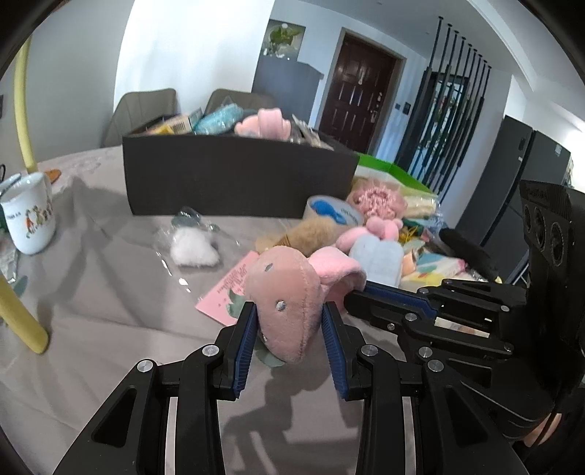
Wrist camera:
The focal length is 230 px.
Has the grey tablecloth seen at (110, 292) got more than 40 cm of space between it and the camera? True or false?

false

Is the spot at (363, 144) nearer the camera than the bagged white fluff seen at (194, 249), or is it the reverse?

the bagged white fluff seen at (194, 249)

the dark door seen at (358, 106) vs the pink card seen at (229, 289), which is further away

the dark door

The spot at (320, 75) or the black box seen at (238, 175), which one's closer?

the black box seen at (238, 175)

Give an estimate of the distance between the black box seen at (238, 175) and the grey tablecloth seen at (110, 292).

20.0 cm

